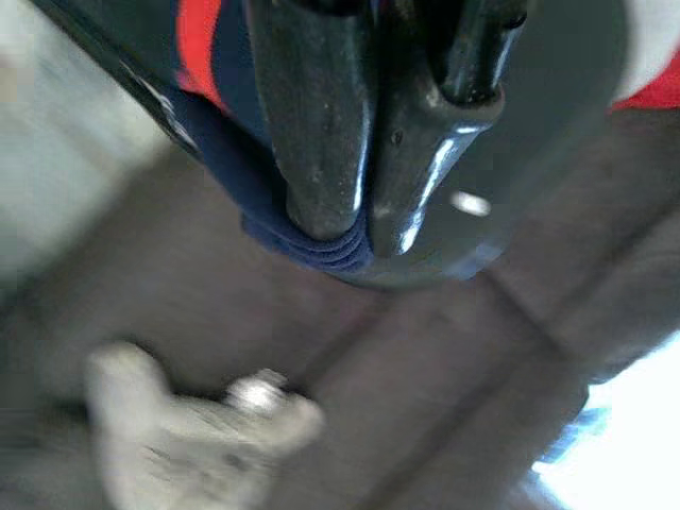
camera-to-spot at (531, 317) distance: 92 centimetres
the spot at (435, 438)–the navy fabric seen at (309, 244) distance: 92 centimetres
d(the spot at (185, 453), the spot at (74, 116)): 63 centimetres
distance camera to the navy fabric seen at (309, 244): 8 centimetres
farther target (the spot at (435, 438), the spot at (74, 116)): The spot at (435, 438)
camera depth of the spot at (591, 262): 91 centimetres
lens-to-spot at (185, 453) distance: 62 centimetres
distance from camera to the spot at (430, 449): 89 centimetres
